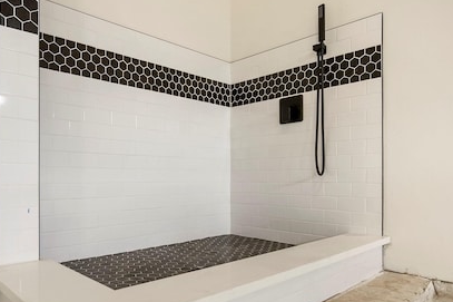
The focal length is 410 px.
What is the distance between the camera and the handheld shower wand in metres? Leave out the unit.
2.12
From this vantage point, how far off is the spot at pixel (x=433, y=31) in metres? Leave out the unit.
1.79
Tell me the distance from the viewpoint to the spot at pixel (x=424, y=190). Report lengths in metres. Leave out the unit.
1.82
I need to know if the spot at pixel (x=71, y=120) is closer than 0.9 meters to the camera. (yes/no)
no
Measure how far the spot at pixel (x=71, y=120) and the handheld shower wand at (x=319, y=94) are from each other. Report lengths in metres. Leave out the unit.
1.25
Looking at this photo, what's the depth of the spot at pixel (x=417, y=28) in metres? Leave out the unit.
1.83
